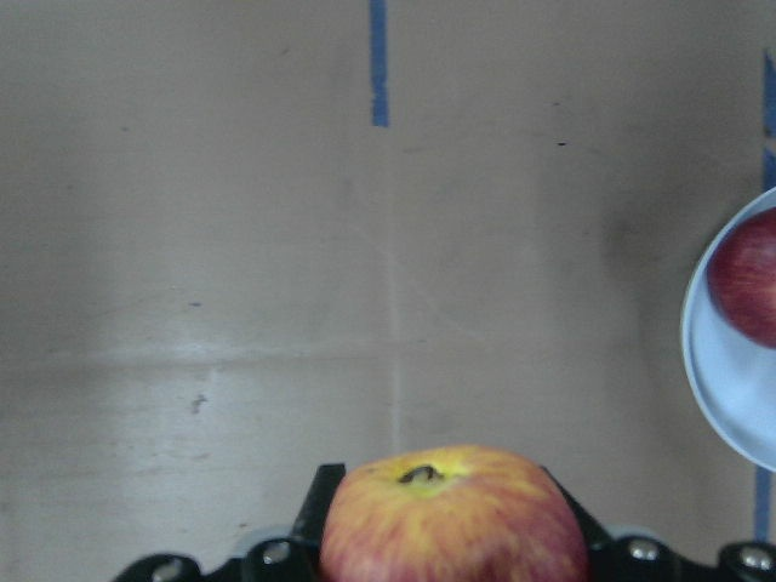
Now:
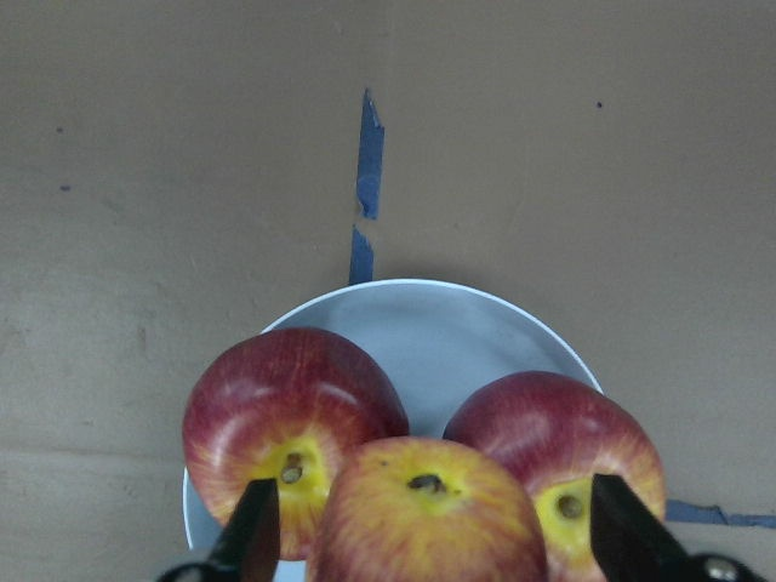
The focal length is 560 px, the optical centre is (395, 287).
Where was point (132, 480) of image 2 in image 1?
[617, 349]
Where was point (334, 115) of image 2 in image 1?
[740, 70]
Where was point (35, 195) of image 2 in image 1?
[538, 152]
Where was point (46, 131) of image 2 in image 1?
[543, 106]
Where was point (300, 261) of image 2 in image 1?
[725, 175]
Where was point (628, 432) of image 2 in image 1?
out of view
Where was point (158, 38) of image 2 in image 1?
[616, 31]
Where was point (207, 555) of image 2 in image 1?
on the gripper
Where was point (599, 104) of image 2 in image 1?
out of view
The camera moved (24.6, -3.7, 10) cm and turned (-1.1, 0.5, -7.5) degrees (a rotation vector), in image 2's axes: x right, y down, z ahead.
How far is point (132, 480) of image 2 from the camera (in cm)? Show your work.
Same point in image 1: (617, 349)
Lens distortion: small
With the camera's turn undone = (617, 349) rotated by (1.1, -0.5, 7.5) degrees = (602, 366)
Parallax in x = 602 - 132 = 470 px
Pixels from centre = 602 - 395 = 207 px
Depth = (focal length × move right - pixels from centre × move ahead) / parallax = (560 × 24.6 - 207 × 10) / 470 = (13776 - 2070) / 470 = 11706 / 470 = 24.9 cm
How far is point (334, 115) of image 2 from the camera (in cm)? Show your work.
Same point in image 1: (740, 70)
Lens distortion: small
With the camera's turn undone = (740, 70) rotated by (1.1, -0.5, 7.5) degrees = (762, 106)
Parallax in x = 762 - 334 = 428 px
Pixels from centre = 762 - 395 = 367 px
Depth = (focal length × move right - pixels from centre × move ahead) / parallax = (560 × 24.6 - 367 × 10) / 428 = (13776 - 3670) / 428 = 10106 / 428 = 23.6 cm
